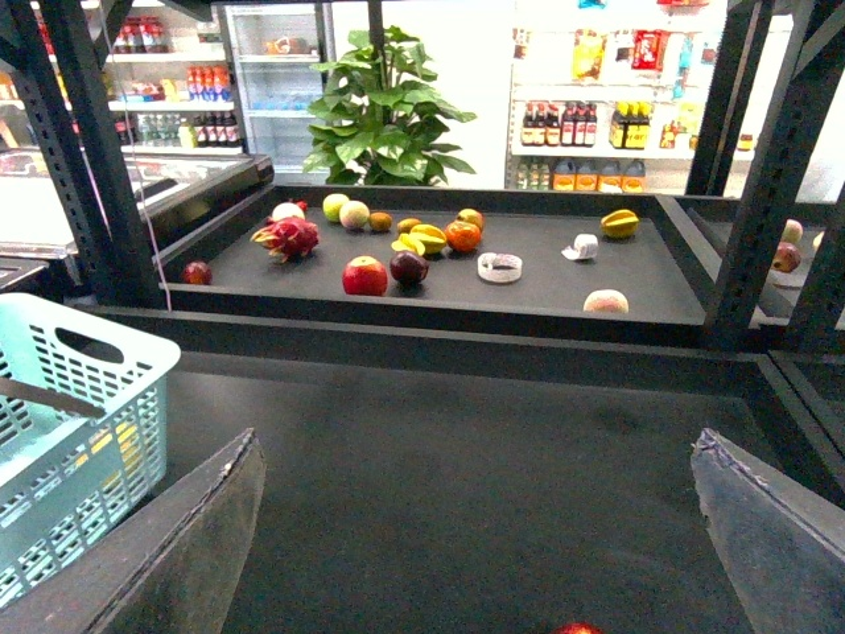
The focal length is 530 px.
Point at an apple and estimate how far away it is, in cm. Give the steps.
Position in the image: (365, 274)
Edges: (342, 275), (387, 275)
Span in pixels = 387 - 342 = 45 px
True span ≈ 9.2 cm
Depth = focal length * true span / span in pixels = 530 * 9.2 / 45 = 108.4 cm
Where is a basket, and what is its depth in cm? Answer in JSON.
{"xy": [74, 472], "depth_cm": 45.7}
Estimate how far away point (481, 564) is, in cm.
57.2
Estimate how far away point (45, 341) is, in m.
0.635
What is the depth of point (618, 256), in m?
1.247
